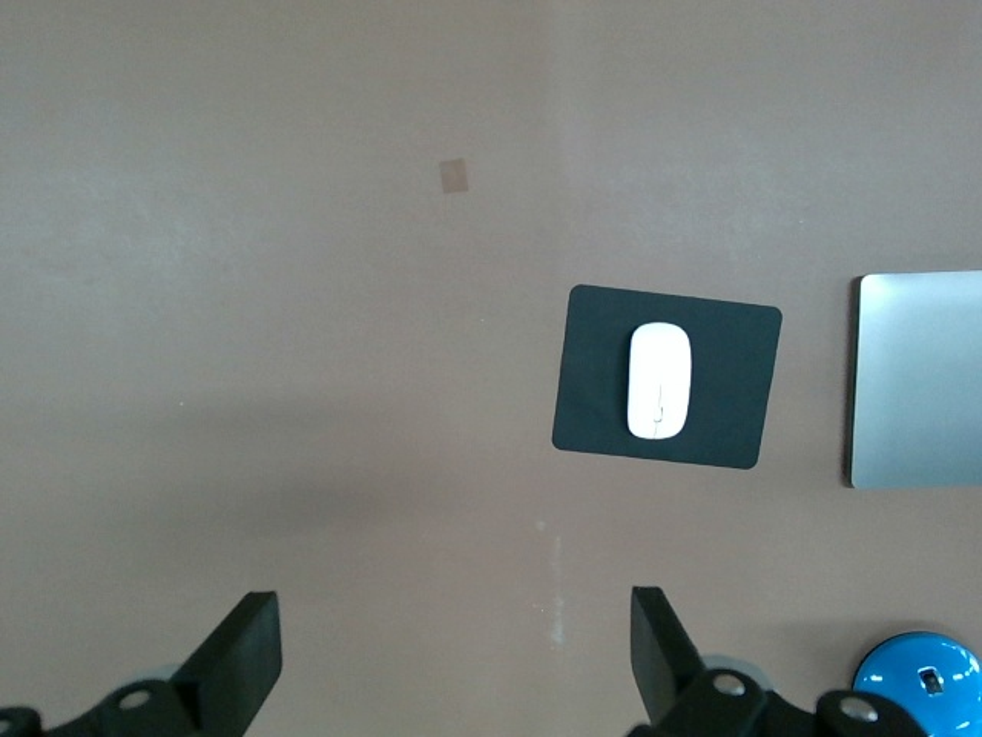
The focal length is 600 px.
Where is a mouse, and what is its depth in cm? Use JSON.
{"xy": [660, 367], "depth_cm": 56.8}
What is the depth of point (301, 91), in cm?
54.4
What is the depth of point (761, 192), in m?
0.555
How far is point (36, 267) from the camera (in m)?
0.568
